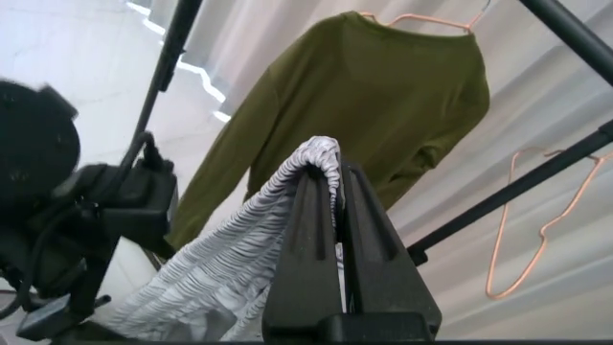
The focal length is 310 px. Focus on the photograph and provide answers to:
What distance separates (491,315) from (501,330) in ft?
0.20

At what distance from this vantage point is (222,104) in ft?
5.25

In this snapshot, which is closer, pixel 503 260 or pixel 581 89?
pixel 581 89

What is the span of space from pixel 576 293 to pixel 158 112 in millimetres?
1733

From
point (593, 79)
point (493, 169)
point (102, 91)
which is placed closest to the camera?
point (593, 79)

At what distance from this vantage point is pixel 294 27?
1.33m

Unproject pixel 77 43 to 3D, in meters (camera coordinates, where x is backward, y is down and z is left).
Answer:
(-1.398, -0.587, 1.040)

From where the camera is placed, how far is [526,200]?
100.1 cm

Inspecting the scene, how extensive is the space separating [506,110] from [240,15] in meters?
1.20

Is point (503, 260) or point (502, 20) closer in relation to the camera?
point (502, 20)

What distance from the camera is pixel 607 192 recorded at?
873 millimetres

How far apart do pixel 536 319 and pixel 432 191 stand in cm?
56.0

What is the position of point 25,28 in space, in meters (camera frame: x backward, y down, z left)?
(-1.287, -0.604, 1.174)

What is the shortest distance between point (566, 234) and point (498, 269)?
0.24 meters

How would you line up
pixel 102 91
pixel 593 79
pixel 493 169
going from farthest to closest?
pixel 102 91, pixel 493 169, pixel 593 79

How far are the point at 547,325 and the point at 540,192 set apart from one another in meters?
0.48

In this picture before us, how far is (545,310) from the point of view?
1041mm

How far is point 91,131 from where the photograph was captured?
1.17m

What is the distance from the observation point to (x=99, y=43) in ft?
4.84

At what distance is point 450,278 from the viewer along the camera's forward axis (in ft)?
4.02

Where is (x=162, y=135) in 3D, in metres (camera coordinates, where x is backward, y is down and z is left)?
(-1.349, -0.159, 0.622)

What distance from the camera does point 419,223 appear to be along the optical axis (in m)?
1.24
